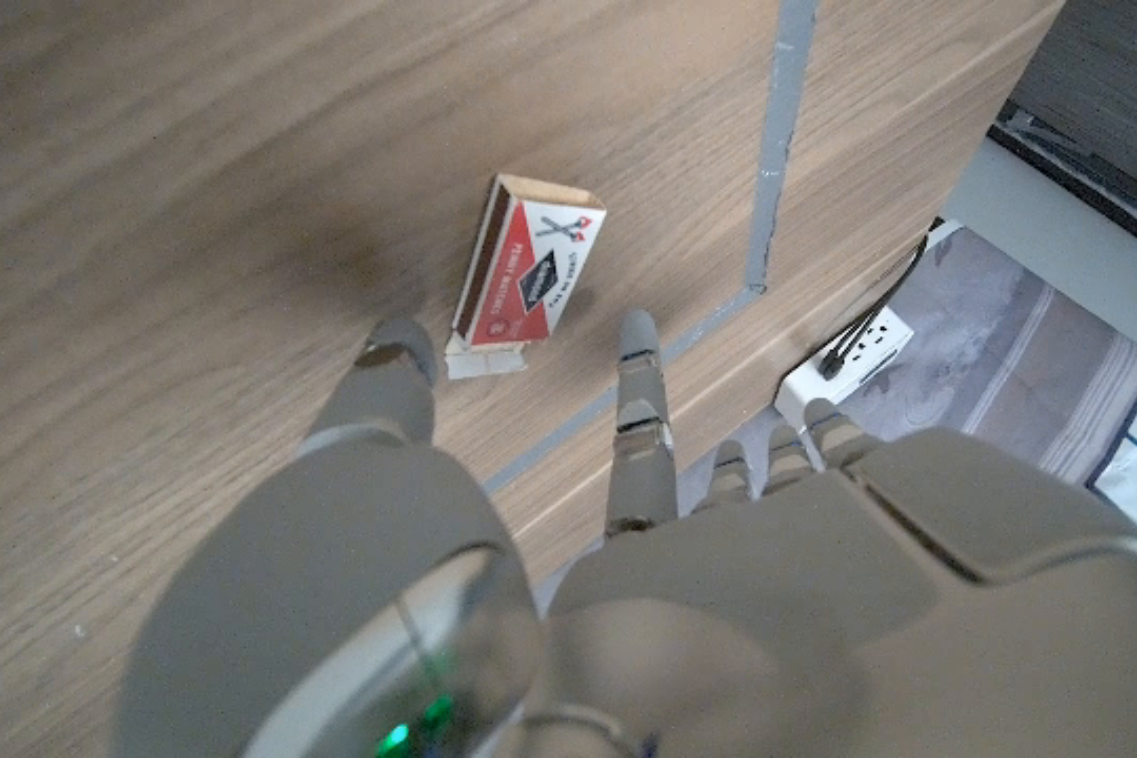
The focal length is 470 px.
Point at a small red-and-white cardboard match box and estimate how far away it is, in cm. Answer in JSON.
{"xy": [544, 217], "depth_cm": 14.3}
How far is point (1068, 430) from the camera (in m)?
0.494
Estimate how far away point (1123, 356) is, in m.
0.506
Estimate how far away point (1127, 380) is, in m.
0.497
